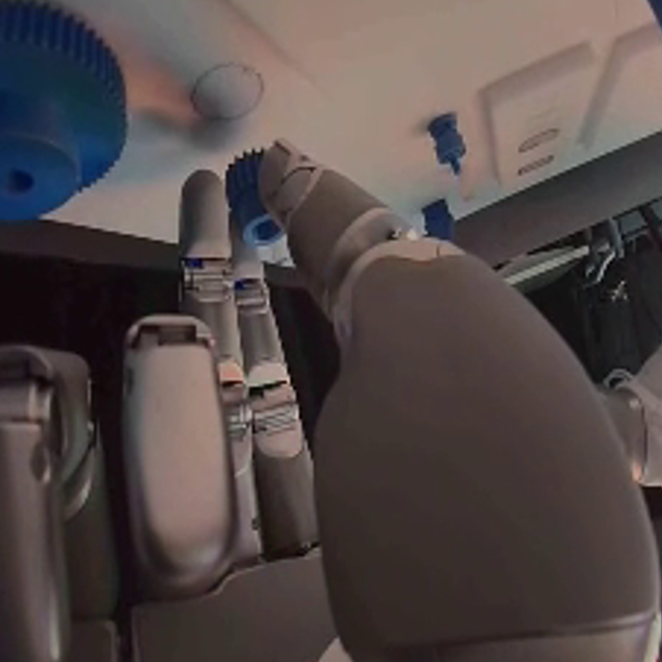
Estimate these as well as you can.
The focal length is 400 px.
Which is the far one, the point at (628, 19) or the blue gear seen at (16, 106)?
The point at (628, 19)
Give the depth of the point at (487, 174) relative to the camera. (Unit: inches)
9.4 inches
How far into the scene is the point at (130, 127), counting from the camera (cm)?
10.9 centimeters
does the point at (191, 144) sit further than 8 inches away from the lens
Nope
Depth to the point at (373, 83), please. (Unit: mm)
130 millimeters
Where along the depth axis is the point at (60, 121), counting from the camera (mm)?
75 millimeters
